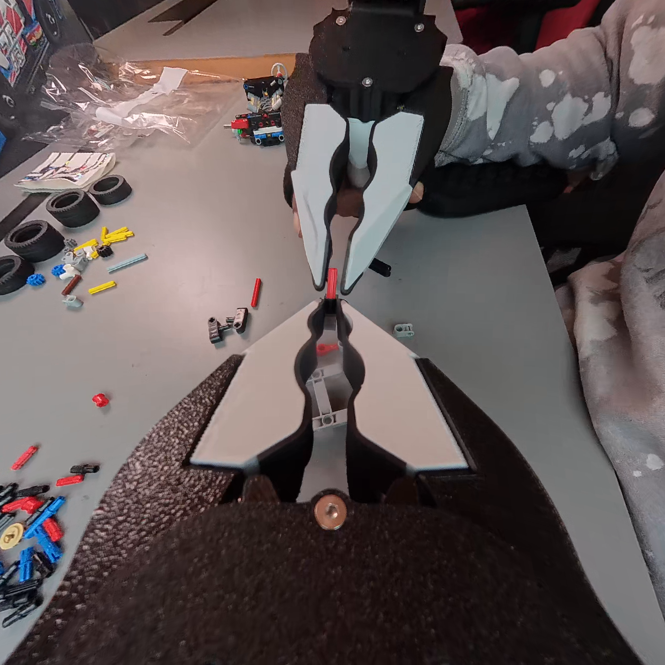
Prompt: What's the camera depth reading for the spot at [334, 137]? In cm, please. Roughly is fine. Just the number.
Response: 15

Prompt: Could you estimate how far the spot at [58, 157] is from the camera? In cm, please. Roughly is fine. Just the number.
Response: 40

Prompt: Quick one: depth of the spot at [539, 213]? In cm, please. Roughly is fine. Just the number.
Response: 35

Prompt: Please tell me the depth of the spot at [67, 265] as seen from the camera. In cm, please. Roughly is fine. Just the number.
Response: 28

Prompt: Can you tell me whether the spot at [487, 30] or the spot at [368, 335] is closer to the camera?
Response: spot at [368, 335]

